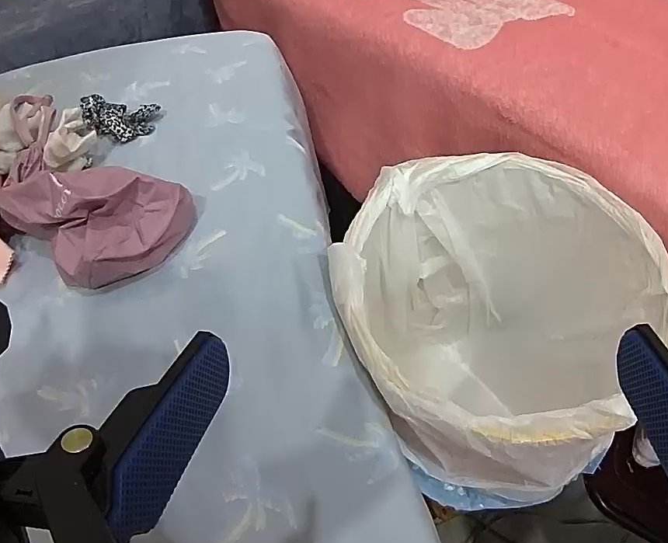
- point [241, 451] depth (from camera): 24.5 cm
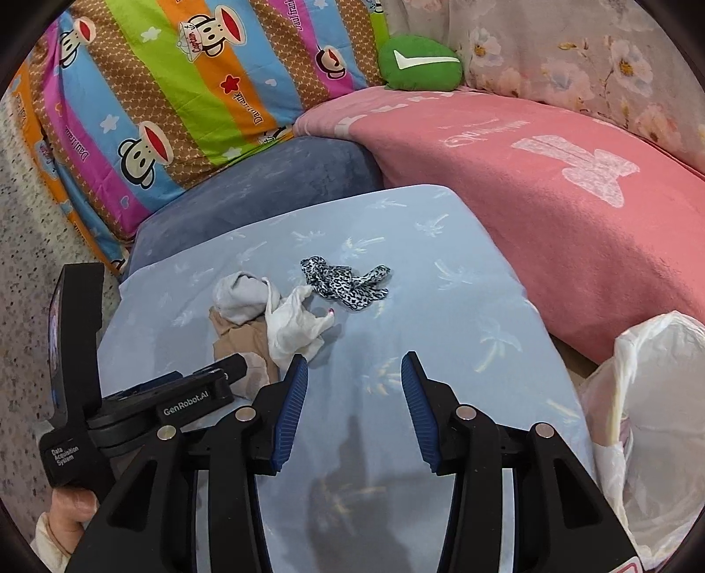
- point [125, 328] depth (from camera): 34.8 cm
